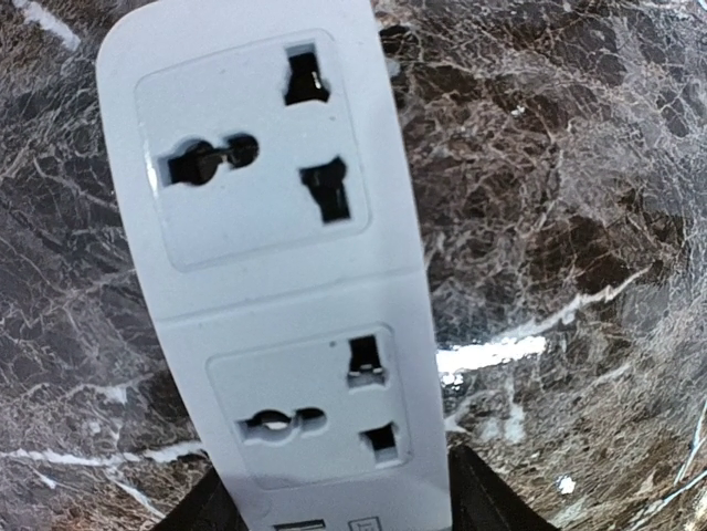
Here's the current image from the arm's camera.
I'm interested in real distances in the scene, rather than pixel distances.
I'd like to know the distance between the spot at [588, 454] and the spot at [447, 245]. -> About 4.2 inches apart.
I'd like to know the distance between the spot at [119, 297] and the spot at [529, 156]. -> About 4.5 inches apart.
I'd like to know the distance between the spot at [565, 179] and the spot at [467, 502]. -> About 3.4 inches apart.
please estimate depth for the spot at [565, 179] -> Close to 3.6 inches.
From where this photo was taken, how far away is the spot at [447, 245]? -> It's about 3.6 inches away.
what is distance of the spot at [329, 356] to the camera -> Close to 2.5 inches.
